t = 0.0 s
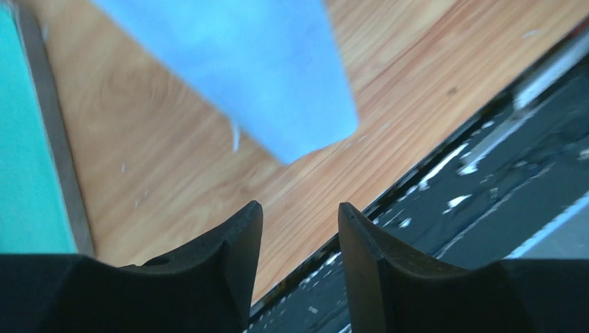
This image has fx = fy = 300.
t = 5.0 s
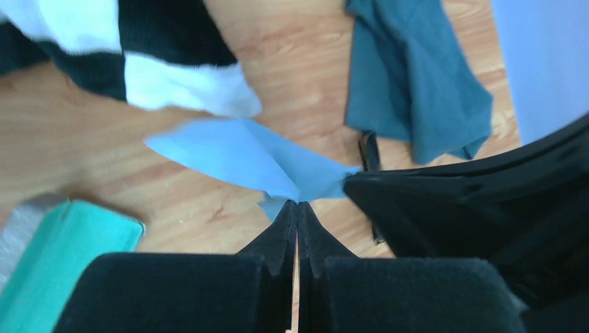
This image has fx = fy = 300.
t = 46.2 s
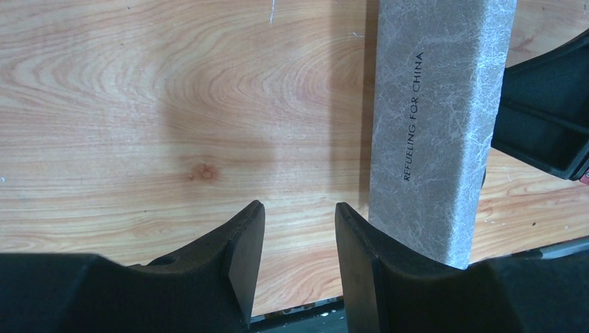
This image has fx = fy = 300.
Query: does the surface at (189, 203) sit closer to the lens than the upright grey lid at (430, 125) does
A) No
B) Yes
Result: A)
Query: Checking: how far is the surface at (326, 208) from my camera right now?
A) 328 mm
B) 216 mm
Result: B)
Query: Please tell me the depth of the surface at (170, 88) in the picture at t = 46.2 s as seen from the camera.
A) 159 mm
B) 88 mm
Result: A)
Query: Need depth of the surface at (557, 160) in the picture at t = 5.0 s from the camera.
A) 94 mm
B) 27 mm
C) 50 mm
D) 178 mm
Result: A)
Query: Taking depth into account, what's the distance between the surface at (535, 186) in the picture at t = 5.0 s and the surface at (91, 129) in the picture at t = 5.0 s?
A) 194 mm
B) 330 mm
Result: B)
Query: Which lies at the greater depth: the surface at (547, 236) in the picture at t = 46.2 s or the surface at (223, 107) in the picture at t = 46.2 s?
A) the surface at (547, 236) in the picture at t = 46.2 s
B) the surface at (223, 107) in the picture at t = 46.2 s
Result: A)
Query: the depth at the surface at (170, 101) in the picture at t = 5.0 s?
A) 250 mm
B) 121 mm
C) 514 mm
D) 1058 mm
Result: A)
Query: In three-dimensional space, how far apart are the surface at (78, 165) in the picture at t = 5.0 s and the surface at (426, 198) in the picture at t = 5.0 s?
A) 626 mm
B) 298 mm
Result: B)
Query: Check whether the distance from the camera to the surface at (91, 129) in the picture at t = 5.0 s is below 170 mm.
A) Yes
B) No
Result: B)
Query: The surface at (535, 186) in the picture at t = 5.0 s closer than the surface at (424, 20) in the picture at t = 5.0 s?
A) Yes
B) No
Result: A)
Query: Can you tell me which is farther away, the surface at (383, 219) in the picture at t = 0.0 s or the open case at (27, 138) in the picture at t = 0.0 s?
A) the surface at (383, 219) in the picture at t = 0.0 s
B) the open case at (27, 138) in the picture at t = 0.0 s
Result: A)
